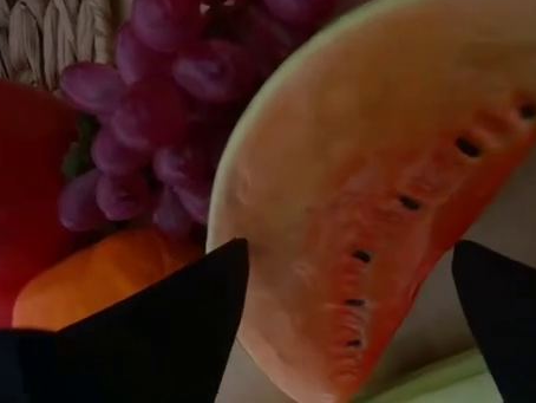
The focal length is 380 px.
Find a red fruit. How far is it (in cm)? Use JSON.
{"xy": [91, 84], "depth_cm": 12.1}
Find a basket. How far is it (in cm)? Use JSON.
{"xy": [28, 25], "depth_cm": 17.8}
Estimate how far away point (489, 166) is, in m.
0.09
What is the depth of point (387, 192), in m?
0.09
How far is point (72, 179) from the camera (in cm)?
13.6
